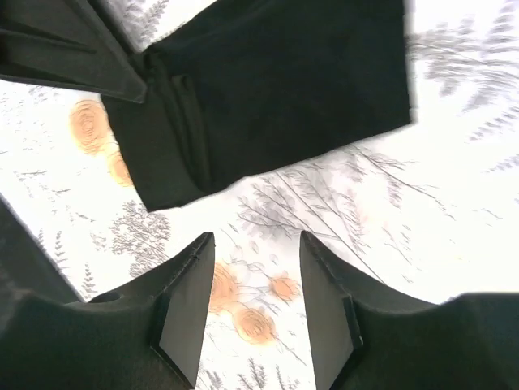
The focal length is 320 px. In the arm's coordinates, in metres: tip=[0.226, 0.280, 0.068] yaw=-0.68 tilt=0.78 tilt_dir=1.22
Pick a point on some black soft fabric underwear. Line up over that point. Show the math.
Black soft fabric underwear: pixel (262, 85)
Spot straight below the gripper: (284, 217)
Offset right in the image ≈ -0.011 m
Offset up in the image ≈ 0.079 m
Image right, in the arm's axes = (cos(yaw), sin(yaw)) = (cos(-0.68), sin(-0.68)) = (0.778, -0.629)
Image up, in the arm's axes = (-sin(yaw), cos(yaw)) = (0.629, 0.778)
Move = offset right × image right + offset up × image up = -0.011 × (0.778, -0.629) + 0.079 × (0.629, 0.778) = (0.041, 0.068) m
New position = tip + move = (0.226, 0.280) + (0.041, 0.068) = (0.267, 0.348) m
Distance to move = √(0.041² + 0.068²) = 0.079 m
Lined up already (within 0.02 m)? 0.079 ≥ 0.02, so no
